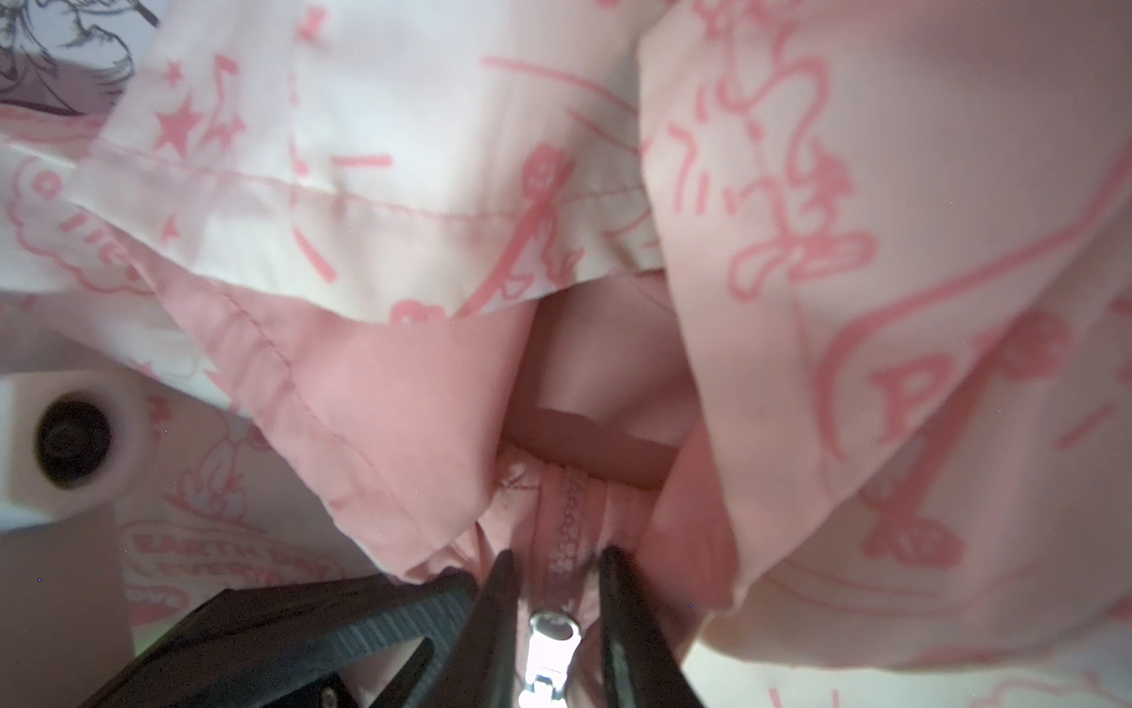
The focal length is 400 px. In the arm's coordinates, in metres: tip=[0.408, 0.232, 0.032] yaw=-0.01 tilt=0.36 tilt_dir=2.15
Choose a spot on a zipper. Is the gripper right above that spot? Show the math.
Zipper: pixel (556, 632)
Where the gripper would land: (559, 574)
Offset right in the picture: about 0.000 m
Offset up in the picture: about -0.013 m
Picture right, in the arm's axes = (cos(yaw), sin(yaw)) = (cos(-0.01), sin(-0.01)) = (1.000, -0.010)
Picture up, in the arm's axes = (-sin(yaw), cos(yaw)) = (0.010, 1.000)
Move = offset right * picture right + offset up * picture up = 0.000 * (1.000, -0.010) + (-0.013) * (0.010, 1.000) = (0.000, -0.013) m
Goal = tip + move = (0.408, 0.232) + (0.000, -0.013) = (0.408, 0.219) m
Length of the move = sqrt(0.000^2 + (-0.013)^2) = 0.013 m
Lined up (within 0.02 m)? 0.013 < 0.02, so yes
